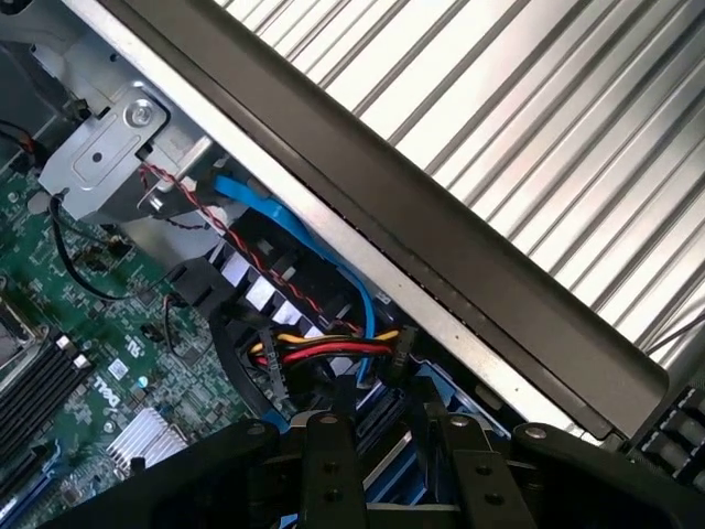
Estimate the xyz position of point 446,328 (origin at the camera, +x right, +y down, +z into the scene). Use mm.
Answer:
(35, 22, 161)

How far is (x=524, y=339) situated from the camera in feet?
0.513

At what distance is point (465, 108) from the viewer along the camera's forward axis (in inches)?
14.17

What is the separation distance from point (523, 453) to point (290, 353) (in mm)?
76

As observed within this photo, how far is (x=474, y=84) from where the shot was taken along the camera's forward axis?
0.363 m

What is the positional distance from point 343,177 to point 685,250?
1.002ft

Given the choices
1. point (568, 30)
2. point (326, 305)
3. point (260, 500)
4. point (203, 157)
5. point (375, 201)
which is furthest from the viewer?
point (568, 30)

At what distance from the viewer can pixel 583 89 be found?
35.5 centimetres

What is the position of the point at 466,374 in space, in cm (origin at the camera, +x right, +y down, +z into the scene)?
(4.6, 4.2, 17.4)

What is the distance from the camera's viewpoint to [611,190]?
1.119 ft

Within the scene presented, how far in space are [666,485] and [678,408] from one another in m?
0.260

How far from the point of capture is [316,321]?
9.27 inches

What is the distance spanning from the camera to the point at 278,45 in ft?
1.244

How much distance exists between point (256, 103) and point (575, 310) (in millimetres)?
151

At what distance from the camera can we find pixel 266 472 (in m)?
0.096

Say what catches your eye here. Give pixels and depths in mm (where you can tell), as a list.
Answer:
- metal bracket (116, 149): 264 mm
- blue cable (248, 198)
- disk (399, 468): 207 mm

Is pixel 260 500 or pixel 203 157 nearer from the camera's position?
pixel 260 500

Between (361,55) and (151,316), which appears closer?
(151,316)
